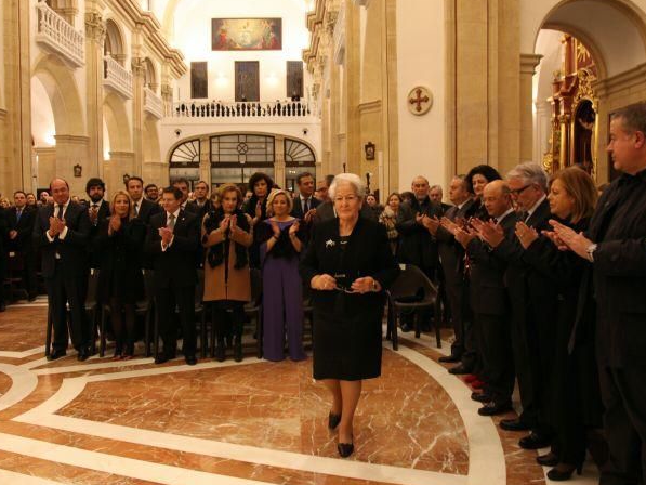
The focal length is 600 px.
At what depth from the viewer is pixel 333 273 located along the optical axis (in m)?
3.77

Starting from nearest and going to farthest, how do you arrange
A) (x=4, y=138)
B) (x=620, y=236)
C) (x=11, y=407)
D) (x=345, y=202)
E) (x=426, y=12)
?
(x=620, y=236) → (x=345, y=202) → (x=11, y=407) → (x=426, y=12) → (x=4, y=138)

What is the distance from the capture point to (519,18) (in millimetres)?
9285

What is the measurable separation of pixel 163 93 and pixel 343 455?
2936 centimetres

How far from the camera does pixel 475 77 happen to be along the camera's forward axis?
9169 mm

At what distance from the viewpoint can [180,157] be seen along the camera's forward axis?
2996 cm

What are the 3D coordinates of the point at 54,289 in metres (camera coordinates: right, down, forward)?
(-2.80, 0.49, 6.23)

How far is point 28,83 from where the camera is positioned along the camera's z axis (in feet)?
47.6

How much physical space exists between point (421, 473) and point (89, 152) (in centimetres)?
1806

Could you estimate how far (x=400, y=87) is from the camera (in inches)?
371

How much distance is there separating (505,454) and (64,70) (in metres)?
17.7

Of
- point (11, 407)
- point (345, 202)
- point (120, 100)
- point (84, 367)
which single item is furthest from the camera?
point (120, 100)

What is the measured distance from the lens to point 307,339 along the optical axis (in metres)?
7.06

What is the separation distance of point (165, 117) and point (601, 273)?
28960 millimetres

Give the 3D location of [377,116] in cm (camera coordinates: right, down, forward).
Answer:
(119, -278, 1328)

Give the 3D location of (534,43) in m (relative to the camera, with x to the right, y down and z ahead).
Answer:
(3.29, -3.10, 9.45)

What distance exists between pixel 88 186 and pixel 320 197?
280 cm

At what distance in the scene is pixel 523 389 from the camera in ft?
12.8

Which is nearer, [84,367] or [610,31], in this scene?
[84,367]

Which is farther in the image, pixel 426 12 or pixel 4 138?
pixel 4 138

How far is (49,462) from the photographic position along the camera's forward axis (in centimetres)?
366

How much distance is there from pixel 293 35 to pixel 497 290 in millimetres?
33554

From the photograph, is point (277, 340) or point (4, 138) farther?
point (4, 138)
